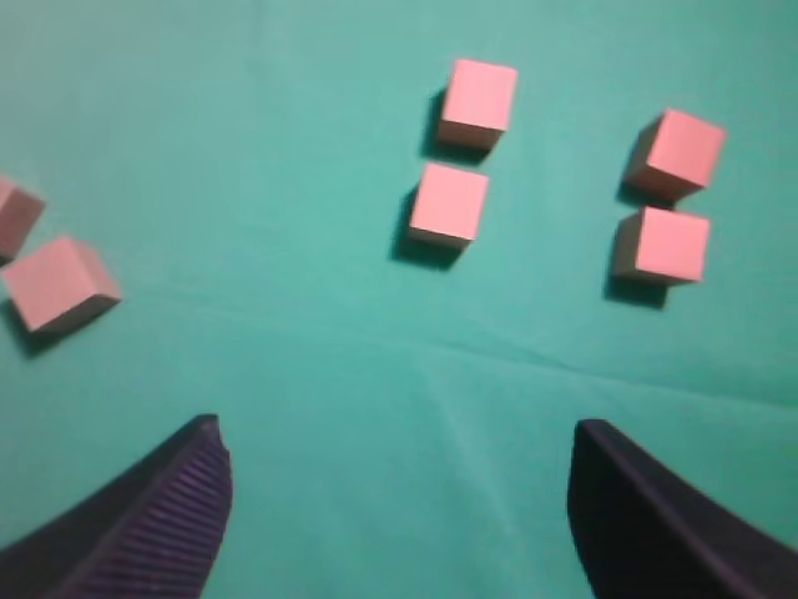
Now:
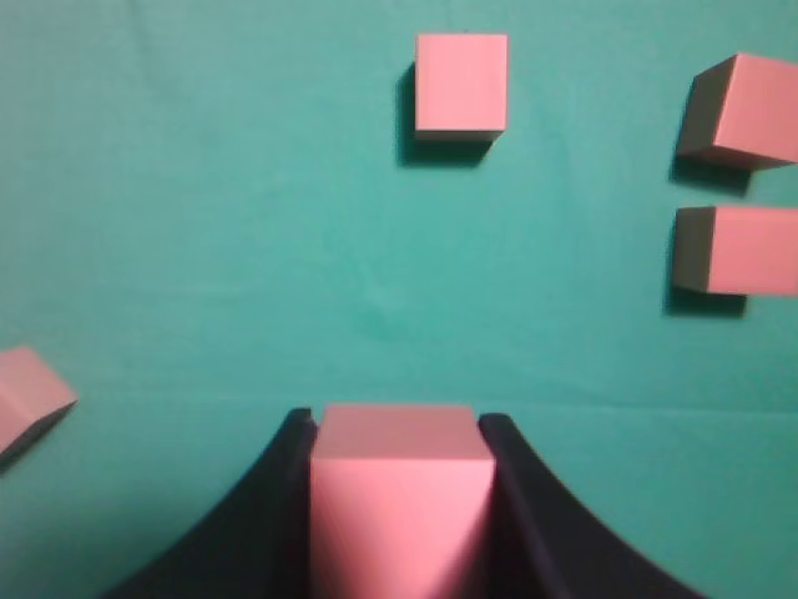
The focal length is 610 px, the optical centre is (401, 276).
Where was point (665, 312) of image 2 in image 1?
[603, 297]
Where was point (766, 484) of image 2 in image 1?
[676, 452]
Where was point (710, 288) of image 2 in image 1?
[637, 271]
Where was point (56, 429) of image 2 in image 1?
[100, 320]
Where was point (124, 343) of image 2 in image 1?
[170, 259]
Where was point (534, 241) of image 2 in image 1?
[507, 227]
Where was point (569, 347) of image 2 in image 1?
[526, 314]
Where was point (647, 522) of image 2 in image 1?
hidden
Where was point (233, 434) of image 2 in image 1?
[244, 348]
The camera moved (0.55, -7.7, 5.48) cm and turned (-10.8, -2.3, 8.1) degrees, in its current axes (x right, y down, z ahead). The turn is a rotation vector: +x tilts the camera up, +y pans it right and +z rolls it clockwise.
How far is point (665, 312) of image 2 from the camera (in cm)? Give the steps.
Match in image 1: (603, 297)
Lens distortion: small
Corrected for the turn = (603, 297) rotated by (10.8, 2.3, -8.1) degrees = (627, 150)
Disparity in y = 150 - 312 = -162 px
Pixels from centre = 150 - 276 = -126 px
Depth = (focal length * move down - pixels from centre * move ahead) / disparity = (610 * (-7.7) - (-126) * 5.48) / (-162) = (-4697 - (-690.48)) / (-162) = -4006.52 / (-162) = 24.7 cm
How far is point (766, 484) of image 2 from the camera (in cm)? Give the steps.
Match in image 1: (676, 452)
Lens distortion: small
Corrected for the turn = (676, 452) rotated by (10.8, 2.3, -8.1) degrees = (711, 294)
Disparity in y = 294 - 484 = -190 px
Pixels from centre = 294 - 276 = 18 px
Depth = (focal length * move down - pixels from centre * move ahead) / disparity = (610 * (-7.7) - 18 * 5.48) / (-190) = (-4697 - 98.64) / (-190) = -4795.64 / (-190) = 25.2 cm
